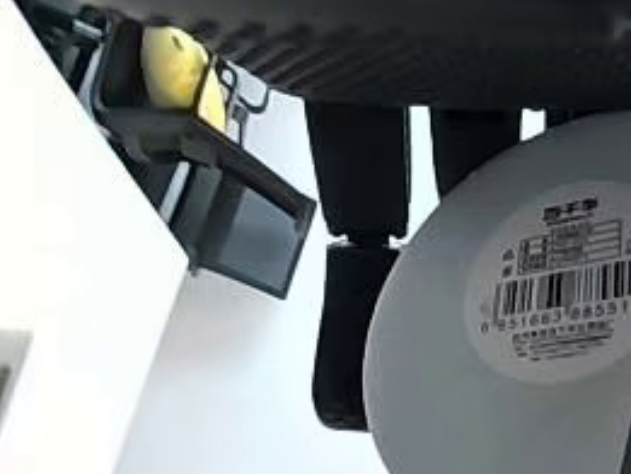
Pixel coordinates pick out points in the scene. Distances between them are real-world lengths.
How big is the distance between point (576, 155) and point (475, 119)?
0.028 m

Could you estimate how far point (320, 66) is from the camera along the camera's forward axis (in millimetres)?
92

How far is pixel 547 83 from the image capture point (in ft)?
0.289

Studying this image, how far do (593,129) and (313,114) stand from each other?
0.056 metres

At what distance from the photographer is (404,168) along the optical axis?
141 millimetres

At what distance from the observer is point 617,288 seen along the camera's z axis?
8.9 cm

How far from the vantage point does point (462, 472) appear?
0.095 m

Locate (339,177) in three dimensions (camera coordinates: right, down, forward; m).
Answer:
(0.005, -0.011, 0.143)

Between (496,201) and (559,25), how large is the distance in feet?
0.193

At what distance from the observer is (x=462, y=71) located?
0.297ft

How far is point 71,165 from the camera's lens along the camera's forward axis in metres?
0.564

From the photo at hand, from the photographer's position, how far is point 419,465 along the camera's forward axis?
0.100 metres

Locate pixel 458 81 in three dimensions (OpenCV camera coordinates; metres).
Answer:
(0.018, -0.020, 0.093)

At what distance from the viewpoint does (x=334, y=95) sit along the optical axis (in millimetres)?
102

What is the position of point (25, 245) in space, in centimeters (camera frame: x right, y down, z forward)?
(-17.4, 0.8, 52.8)
